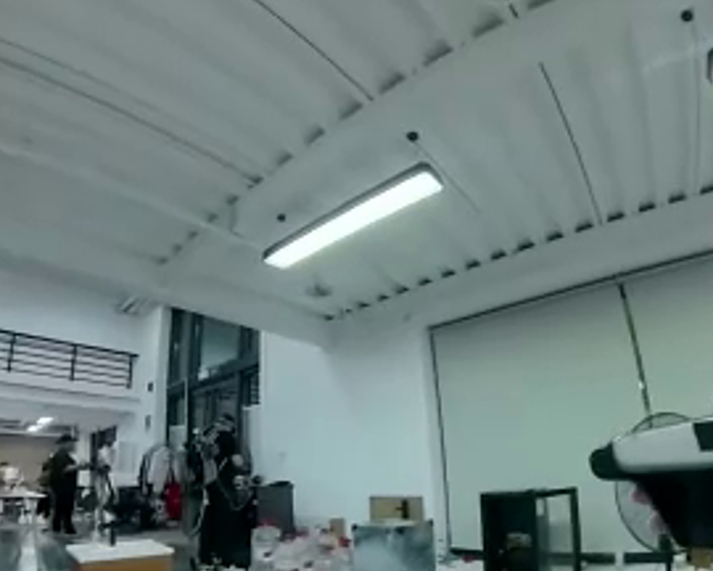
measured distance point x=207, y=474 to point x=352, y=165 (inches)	111
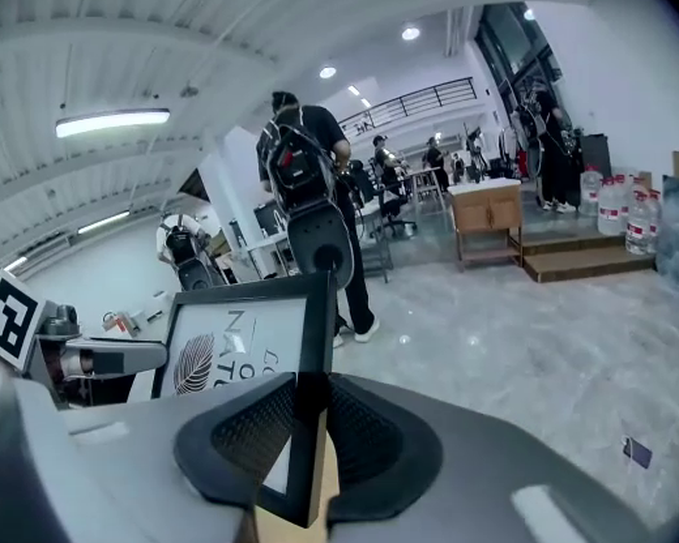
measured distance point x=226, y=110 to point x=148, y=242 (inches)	172
